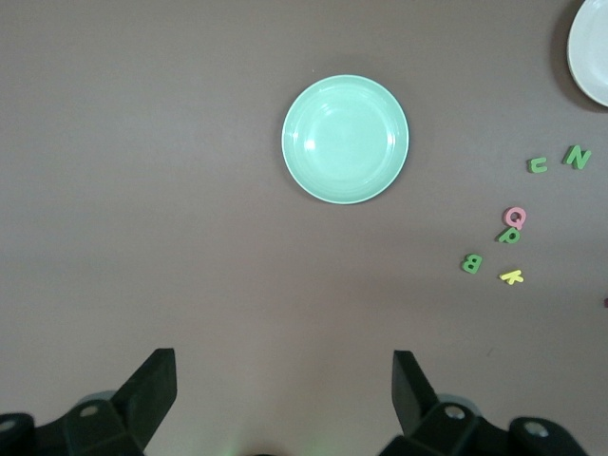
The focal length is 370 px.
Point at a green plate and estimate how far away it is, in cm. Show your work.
Location: (345, 127)
Edge pixels: (345, 75), (345, 203)
Size in the image = 203 - 75 = 128 px
Actual size: about 20.0 cm
Distance from the camera = focal length * actual size / size in the image = 370 * 20.0 / 128 = 57.8 cm
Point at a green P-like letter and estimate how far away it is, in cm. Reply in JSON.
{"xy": [471, 263], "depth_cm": 62.3}
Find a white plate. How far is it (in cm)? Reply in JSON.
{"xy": [587, 40], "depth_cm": 56.4}
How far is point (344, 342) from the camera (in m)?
0.657
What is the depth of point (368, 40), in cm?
58.2
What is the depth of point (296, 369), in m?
0.669
